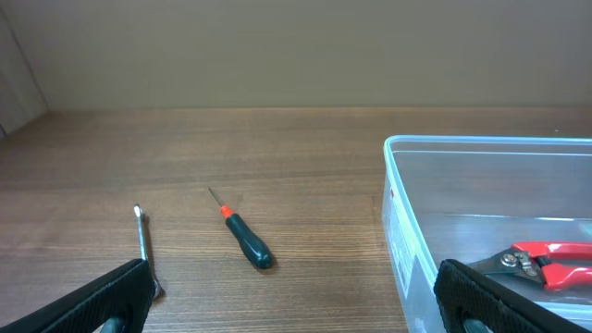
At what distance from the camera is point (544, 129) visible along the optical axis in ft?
1.714

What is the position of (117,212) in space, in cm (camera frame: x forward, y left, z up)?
(36.4, 21.8, -5.5)

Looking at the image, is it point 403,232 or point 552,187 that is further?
point 552,187

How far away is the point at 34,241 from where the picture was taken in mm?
326

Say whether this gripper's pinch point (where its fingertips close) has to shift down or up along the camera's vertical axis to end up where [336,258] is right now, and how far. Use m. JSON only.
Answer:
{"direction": "down", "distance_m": 0.058}

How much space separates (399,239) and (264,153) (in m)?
0.275

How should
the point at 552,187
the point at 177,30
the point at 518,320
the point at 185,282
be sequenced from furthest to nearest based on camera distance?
the point at 177,30 → the point at 552,187 → the point at 185,282 → the point at 518,320

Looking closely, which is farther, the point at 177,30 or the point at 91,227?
the point at 177,30

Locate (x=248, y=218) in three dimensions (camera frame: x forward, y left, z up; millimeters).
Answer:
(352, 57, -60)

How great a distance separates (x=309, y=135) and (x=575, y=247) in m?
0.363

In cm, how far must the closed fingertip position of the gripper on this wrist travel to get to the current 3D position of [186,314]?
20.7

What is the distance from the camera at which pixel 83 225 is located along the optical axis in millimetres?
347

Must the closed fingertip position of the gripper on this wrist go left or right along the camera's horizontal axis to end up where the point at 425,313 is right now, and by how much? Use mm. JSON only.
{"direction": "right", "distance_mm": 90}

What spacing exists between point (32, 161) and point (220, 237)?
14.45 inches

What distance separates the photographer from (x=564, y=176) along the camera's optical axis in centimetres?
31.1

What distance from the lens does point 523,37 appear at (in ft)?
1.767

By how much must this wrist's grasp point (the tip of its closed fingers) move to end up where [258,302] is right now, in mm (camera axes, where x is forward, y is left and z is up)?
(168, 33, -86)

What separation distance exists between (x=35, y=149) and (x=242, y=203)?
1.293ft

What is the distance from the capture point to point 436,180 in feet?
1.044

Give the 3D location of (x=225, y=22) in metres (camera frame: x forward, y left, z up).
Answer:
(0.536, 0.128, 0.260)

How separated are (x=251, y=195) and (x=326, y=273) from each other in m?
0.147

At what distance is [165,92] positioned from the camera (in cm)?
61.3

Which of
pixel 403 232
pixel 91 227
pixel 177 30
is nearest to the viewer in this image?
pixel 403 232

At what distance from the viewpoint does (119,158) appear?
0.468 m

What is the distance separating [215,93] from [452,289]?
0.596 m

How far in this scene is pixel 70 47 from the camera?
1.856 ft

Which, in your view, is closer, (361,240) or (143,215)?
(361,240)
